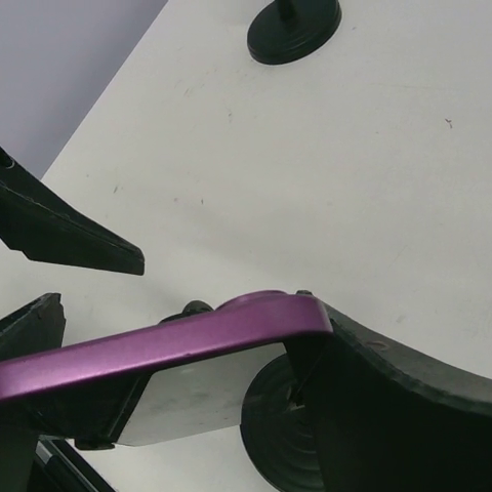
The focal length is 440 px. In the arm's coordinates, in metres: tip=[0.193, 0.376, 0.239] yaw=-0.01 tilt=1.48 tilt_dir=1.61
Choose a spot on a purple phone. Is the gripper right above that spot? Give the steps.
Purple phone: at (199, 356)
Where the gripper would land: (340, 423)
Error right in the picture ≈ 0.030 m (measured parallel to the ground, though from here the point appears left of the landing spot)
Error up in the picture ≈ -0.038 m (measured parallel to the ground, though from here the point appears above the landing spot)
Picture right, in the arm's axes = (cos(yaw), sin(yaw)) = (cos(-0.01), sin(-0.01)) = (1.000, -0.010)
Picture up, in the arm's axes = (-sin(yaw), cos(yaw)) = (0.010, 1.000)
Move = error right * picture right + error up * picture up = 0.030 * (1.000, -0.010) + (-0.038) * (0.010, 1.000) = (0.030, -0.038) m
Target = tip + move = (0.193, 0.376) + (0.030, -0.038) = (0.223, 0.338) m
Distance to move = sqrt(0.030^2 + (-0.038)^2) = 0.048 m
Lined up (within 0.02 m)? 0.048 >= 0.02, so no
